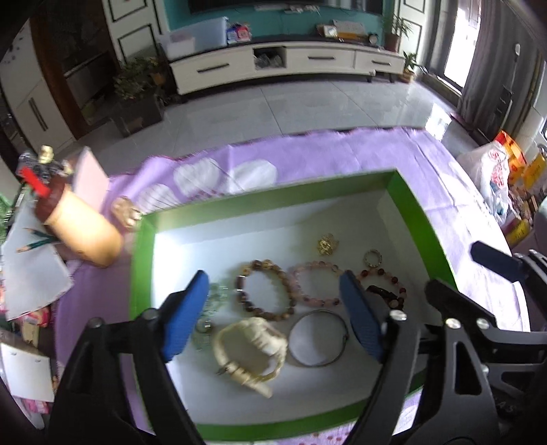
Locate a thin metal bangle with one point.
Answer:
(318, 337)

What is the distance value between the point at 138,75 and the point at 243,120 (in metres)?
1.00

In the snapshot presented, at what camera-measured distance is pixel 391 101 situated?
1320 mm

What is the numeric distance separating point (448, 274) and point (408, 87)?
237.2 centimetres

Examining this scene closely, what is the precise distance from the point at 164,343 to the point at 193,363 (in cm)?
14.8

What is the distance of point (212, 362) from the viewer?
0.17 meters

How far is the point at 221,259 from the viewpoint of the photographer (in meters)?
0.23

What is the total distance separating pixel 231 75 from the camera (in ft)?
4.21

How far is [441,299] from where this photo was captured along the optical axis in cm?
8.4

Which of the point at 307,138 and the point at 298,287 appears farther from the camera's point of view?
the point at 307,138

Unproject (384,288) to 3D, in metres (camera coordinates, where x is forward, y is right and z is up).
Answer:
(0.196, 0.121, -0.078)

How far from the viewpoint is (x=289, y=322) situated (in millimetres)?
187

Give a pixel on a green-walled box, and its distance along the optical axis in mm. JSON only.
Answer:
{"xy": [274, 197], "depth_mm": 199}

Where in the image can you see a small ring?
(373,257)

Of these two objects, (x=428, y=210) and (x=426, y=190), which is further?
(x=426, y=190)

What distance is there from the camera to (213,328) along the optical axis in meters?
0.18

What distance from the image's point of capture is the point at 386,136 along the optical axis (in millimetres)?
345

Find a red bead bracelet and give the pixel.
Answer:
[383, 284]

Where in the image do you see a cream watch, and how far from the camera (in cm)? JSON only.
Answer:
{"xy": [250, 349], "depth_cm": 17.1}

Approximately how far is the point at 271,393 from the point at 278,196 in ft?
0.64

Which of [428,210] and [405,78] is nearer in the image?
[428,210]

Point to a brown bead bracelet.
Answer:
(265,289)

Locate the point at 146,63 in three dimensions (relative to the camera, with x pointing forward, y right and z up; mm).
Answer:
(1040, -961, 1154)
